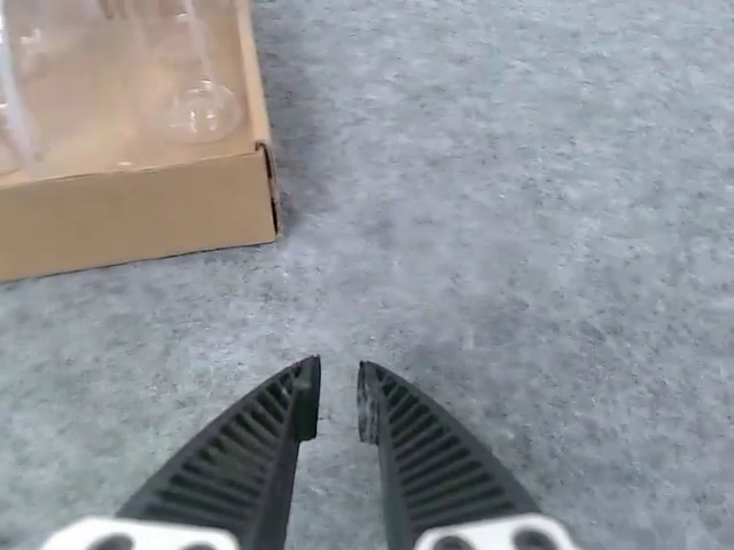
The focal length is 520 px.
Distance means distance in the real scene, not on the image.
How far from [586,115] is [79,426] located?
0.252 meters

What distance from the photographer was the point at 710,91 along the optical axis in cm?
25.9

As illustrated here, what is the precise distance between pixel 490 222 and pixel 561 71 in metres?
0.111

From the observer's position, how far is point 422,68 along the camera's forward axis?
274 millimetres

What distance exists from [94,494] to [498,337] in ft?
0.476

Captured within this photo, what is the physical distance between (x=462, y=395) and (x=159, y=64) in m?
0.218

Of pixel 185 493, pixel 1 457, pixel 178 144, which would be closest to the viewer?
pixel 185 493

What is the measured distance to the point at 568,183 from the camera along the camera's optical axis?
0.226 m

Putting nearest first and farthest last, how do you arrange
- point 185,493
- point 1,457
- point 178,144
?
1. point 185,493
2. point 1,457
3. point 178,144

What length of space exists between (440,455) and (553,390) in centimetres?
9.9

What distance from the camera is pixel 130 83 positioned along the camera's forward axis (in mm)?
257

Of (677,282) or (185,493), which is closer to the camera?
(185,493)

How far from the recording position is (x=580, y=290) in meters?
0.199

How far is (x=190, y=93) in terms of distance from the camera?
0.253 metres

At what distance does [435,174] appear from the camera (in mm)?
235

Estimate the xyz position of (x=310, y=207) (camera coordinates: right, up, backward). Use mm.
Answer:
(-29, 30, -224)

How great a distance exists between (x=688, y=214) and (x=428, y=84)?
0.449 ft

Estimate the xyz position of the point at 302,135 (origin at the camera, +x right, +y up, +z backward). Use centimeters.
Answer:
(-3.6, 6.7, -24.8)

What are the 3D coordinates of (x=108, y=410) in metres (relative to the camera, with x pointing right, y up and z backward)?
(-0.093, -0.046, -0.179)

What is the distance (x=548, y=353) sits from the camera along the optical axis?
187mm

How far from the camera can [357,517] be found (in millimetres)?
161

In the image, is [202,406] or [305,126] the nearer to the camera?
[202,406]
